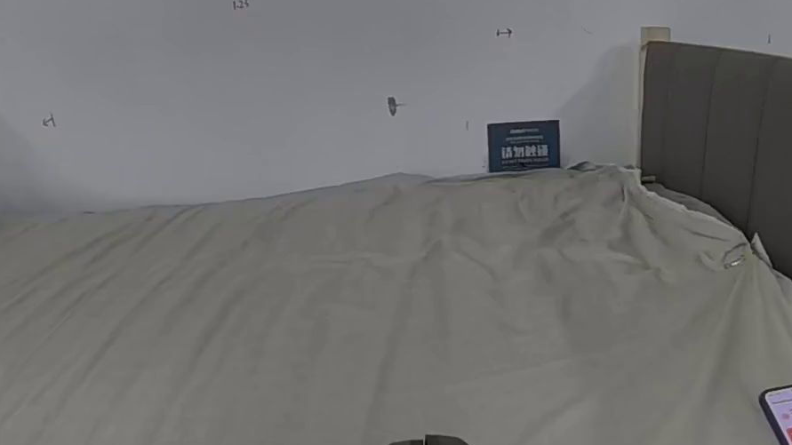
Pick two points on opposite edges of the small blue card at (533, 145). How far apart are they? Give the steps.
Actual size ~ 17.8 cm
Opposite edges: (488, 148), (559, 144)
Size in the image = sqrt((559 - 488)**2 + (148 - 144)**2) = 71 px
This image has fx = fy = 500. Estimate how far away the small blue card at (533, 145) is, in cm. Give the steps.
Depth = focal length * actual size / size in the image = 500 * 17.8 / 71 = 125.4 cm
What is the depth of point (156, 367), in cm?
54.0
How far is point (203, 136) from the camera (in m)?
1.175
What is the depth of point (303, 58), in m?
1.119
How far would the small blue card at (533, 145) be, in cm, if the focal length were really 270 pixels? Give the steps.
Depth = focal length * actual size / size in the image = 270 * 17.8 / 71 = 67.7 cm
